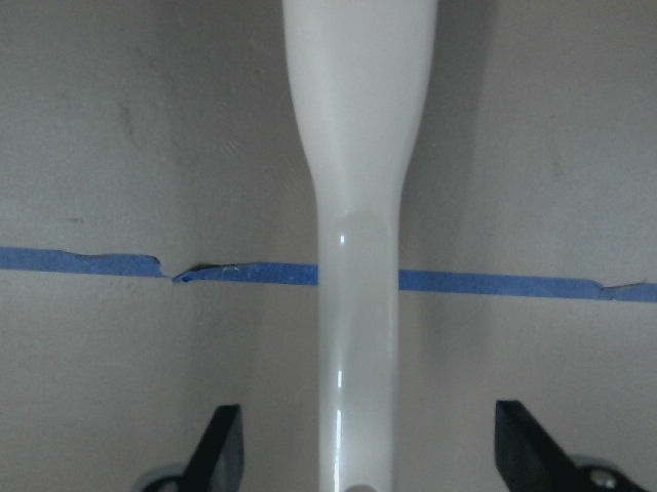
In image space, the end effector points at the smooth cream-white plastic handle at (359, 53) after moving up.
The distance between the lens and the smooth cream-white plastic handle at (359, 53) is 0.123 meters.
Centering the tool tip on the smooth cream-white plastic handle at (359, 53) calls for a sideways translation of 0.004 meters left.
